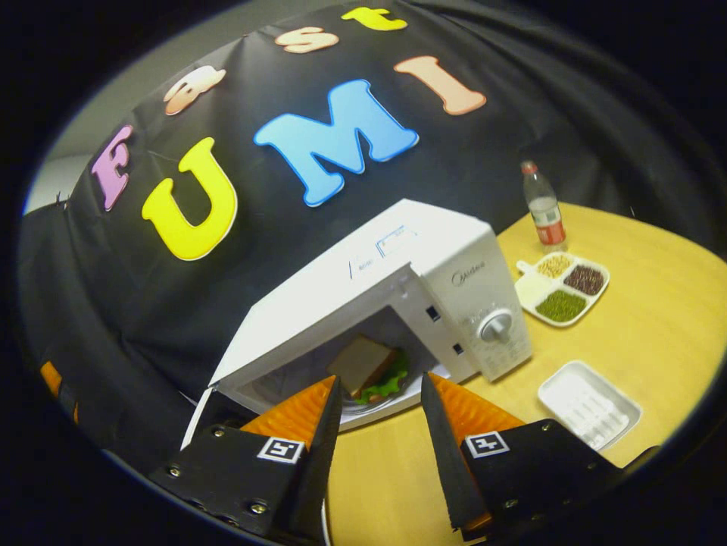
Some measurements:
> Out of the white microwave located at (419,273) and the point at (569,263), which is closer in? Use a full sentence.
In the comparison between the white microwave located at (419,273) and the point at (569,263), the closer to the camera is the white microwave located at (419,273).
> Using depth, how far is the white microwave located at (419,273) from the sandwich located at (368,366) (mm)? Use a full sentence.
The distance of the white microwave located at (419,273) from the sandwich located at (368,366) is about 238 mm.
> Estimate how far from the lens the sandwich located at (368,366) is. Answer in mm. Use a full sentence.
In camera coordinates, the sandwich located at (368,366) has a depth of 364 mm.
